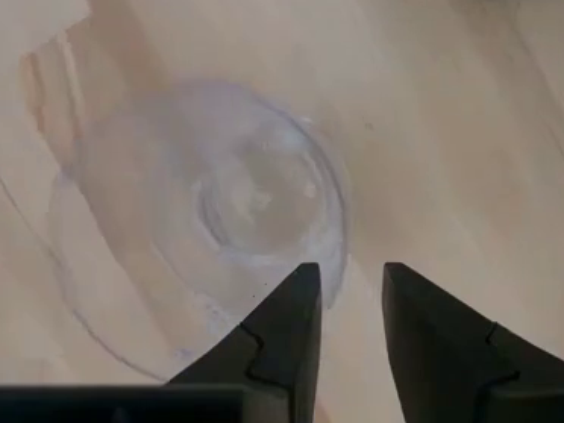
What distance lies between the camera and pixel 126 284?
21.1cm

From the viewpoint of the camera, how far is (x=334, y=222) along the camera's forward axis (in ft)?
0.620

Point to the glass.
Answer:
(202, 217)

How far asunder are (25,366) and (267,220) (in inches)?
5.15

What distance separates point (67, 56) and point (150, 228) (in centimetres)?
7.7

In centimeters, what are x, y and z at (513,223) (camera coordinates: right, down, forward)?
(8.5, 0.4, 17.6)

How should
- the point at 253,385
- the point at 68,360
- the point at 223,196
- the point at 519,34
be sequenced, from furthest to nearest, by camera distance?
1. the point at 68,360
2. the point at 223,196
3. the point at 519,34
4. the point at 253,385

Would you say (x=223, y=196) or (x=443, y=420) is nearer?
(x=443, y=420)

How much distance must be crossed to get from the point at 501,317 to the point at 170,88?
0.155 metres

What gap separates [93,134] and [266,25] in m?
0.083

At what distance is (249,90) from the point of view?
188 mm

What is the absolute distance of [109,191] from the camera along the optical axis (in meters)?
0.207

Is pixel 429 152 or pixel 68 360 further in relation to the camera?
pixel 68 360

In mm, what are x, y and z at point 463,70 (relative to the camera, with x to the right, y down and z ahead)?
(65, -51, 172)

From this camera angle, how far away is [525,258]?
178 millimetres

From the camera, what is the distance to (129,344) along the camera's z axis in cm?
21.5

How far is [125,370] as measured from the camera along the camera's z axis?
0.712 ft

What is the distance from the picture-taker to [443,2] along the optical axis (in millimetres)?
169
